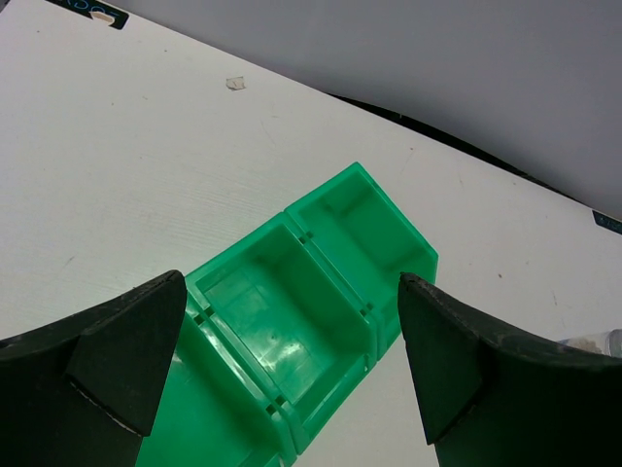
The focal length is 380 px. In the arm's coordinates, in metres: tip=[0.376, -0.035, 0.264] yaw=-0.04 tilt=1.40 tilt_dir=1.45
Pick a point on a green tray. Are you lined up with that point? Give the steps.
Green tray: pixel (293, 306)
Where the gripper would land if lowered vertically: (191, 373)
Gap right in the picture ≈ 0.097 m
Gap up in the picture ≈ 0.075 m
Picture right, in the arm's axes = (cos(yaw), sin(yaw)) = (cos(-0.04), sin(-0.04)) = (0.999, -0.040)
Picture up, in the arm's axes = (-sin(yaw), cos(yaw)) = (0.040, 0.999)
Move = gap right * picture right + gap up * picture up = 0.097 * (0.999, -0.040) + 0.075 * (0.040, 0.999) = (0.100, 0.071) m
Target = tip + move = (0.376, -0.035) + (0.100, 0.071) = (0.476, 0.036) m
Length of the move = sqrt(0.100^2 + 0.071^2) = 0.123 m
Lined up (within 0.02 m)? 0.123 >= 0.02, so no
